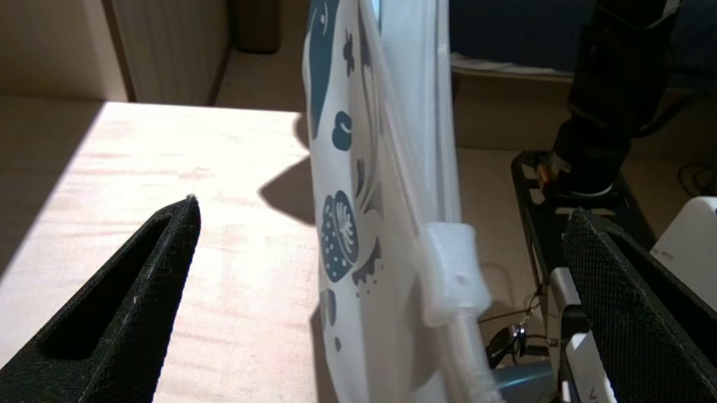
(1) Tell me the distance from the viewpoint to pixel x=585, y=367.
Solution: 472 mm
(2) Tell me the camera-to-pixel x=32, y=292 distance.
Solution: 275 mm
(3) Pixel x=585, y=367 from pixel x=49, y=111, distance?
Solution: 535 mm
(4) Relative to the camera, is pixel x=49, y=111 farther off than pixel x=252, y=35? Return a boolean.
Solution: false
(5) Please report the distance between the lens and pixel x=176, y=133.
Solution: 394 mm
